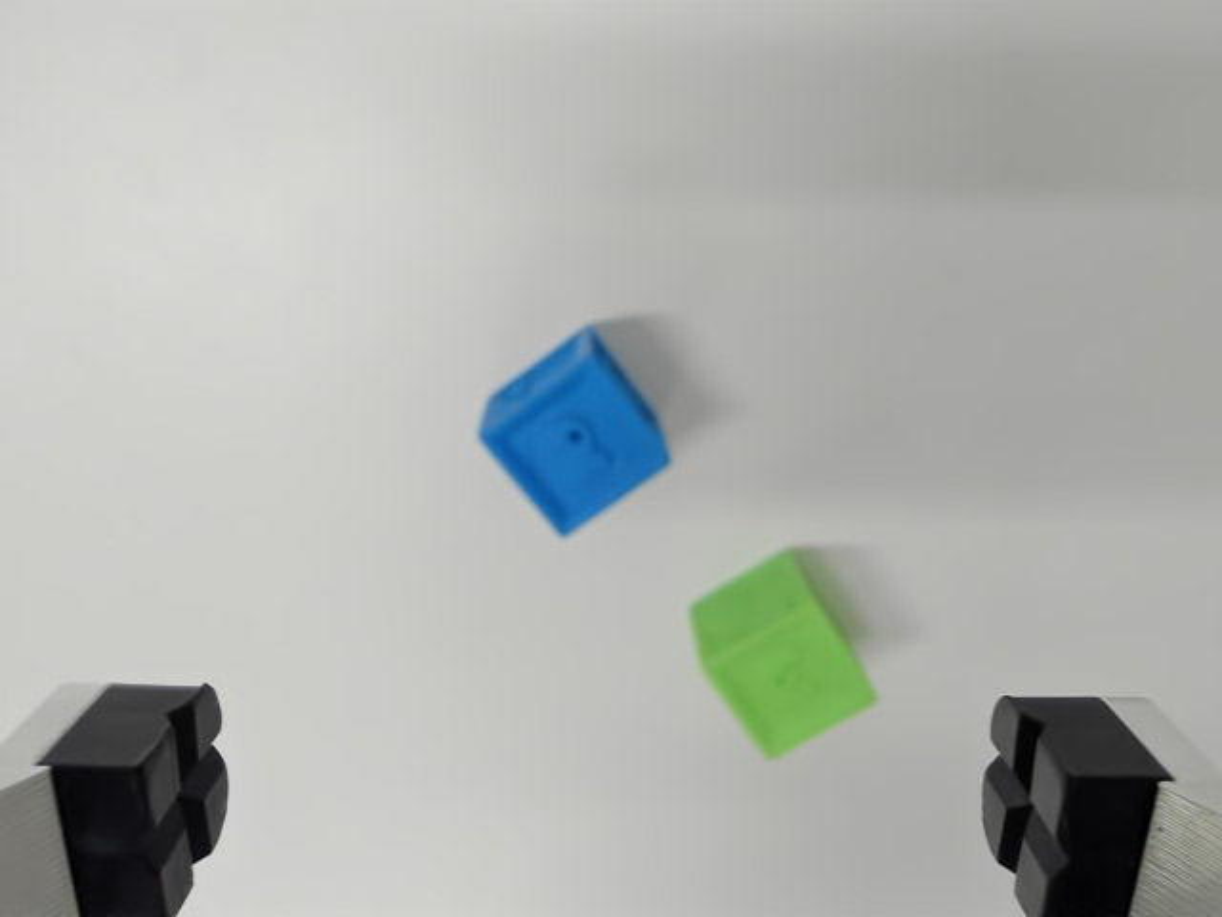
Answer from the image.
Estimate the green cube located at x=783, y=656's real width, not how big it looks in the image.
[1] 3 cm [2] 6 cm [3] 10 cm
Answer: [2] 6 cm
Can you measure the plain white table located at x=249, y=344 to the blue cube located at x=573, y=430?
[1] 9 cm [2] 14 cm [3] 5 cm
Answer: [2] 14 cm
